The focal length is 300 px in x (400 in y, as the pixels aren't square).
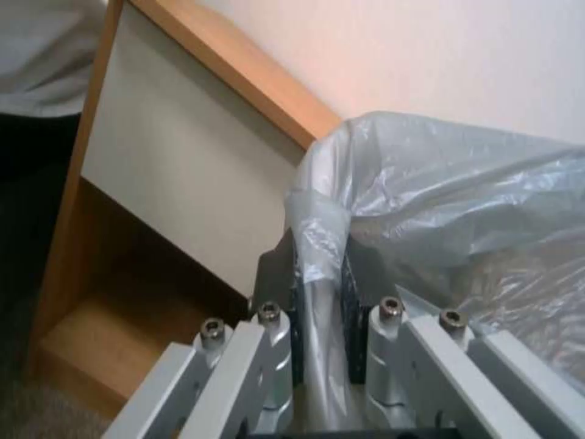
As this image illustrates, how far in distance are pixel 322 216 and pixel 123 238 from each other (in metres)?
0.502

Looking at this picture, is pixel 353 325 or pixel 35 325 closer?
pixel 353 325

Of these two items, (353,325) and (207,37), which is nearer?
(353,325)

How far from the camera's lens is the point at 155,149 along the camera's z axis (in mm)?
307

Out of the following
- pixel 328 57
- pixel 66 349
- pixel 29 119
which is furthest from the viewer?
pixel 328 57

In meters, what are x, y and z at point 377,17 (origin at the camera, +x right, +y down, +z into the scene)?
(0.154, -0.283, 0.541)

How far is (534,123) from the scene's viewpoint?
22.69 inches

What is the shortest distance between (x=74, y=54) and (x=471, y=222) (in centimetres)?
43.2

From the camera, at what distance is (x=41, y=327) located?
39.3 centimetres

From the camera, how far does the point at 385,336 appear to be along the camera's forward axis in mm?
92

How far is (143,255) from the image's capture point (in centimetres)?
61.0

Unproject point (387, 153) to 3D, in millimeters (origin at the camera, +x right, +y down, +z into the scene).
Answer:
(55, -31, 173)

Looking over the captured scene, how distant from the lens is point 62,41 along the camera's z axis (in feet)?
1.055

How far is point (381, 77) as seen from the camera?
0.570 m

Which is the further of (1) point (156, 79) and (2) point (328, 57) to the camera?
(2) point (328, 57)

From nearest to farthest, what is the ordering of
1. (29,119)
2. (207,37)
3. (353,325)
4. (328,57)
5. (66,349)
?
(353,325)
(207,37)
(29,119)
(66,349)
(328,57)

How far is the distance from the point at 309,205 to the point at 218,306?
0.549 meters

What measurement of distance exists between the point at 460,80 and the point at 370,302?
591 millimetres

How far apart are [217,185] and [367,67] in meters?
0.387

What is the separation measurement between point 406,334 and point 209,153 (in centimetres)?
26.2

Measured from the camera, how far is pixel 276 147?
300mm

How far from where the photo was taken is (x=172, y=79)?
0.286 metres

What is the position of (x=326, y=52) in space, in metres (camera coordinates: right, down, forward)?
(0.063, -0.244, 0.563)
